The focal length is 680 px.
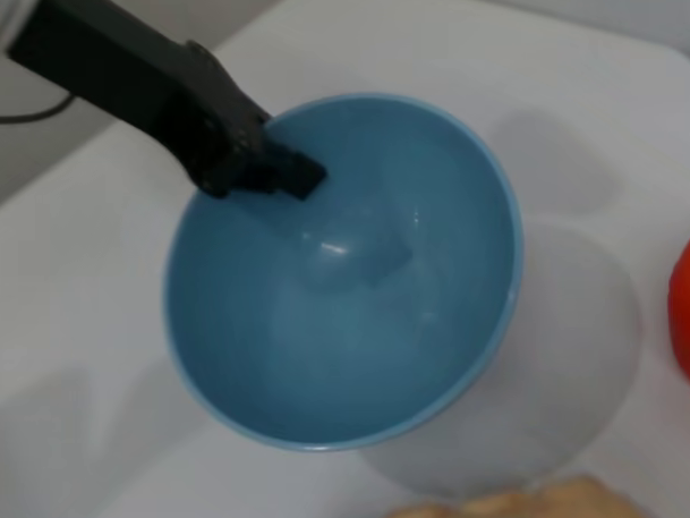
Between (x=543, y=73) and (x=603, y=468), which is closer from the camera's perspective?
(x=603, y=468)

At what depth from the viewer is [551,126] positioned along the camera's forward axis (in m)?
0.421

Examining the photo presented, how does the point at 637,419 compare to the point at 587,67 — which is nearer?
the point at 637,419

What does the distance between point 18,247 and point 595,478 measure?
0.477 metres

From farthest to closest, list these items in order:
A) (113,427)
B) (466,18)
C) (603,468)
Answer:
(466,18) > (113,427) > (603,468)

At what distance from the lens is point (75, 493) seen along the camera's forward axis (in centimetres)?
37.0

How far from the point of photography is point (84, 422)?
0.403 meters

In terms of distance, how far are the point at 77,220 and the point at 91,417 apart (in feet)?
0.692

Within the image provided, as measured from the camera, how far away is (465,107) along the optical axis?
1.527 ft

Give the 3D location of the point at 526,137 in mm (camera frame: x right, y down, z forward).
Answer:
(111, -75, 423)

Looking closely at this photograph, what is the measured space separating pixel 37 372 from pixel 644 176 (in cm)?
38.6

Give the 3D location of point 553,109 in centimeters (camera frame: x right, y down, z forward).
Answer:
(13.0, -9.3, 43.0)

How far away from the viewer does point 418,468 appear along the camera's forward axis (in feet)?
1.005

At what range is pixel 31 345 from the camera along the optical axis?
472 millimetres

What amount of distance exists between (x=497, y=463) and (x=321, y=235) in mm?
147

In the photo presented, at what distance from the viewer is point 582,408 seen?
297mm

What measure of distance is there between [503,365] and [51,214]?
41.9cm

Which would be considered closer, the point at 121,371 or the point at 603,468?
the point at 603,468

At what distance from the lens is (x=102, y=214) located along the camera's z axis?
21.70 inches

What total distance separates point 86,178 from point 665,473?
504 millimetres

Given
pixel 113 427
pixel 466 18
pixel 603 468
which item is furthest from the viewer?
pixel 466 18

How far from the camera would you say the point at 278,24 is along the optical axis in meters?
0.660

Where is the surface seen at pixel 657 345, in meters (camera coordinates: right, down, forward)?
(0.137, 0.038, 0.304)
